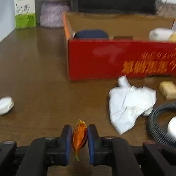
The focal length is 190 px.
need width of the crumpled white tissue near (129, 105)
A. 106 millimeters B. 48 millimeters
B
